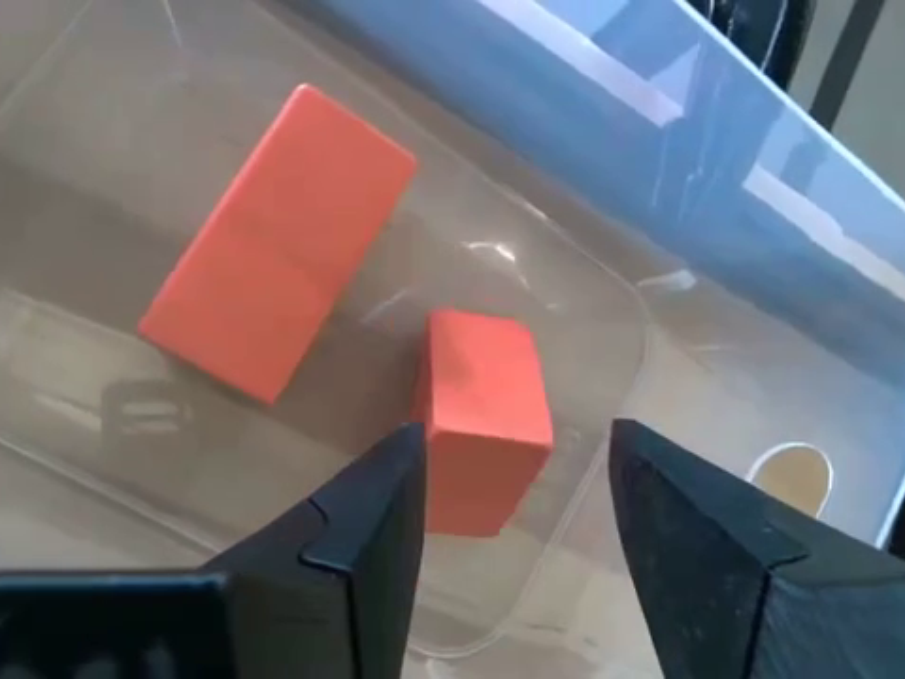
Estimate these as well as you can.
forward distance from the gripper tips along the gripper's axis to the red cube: 0.027 m.
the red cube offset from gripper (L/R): 0.007 m to the left.
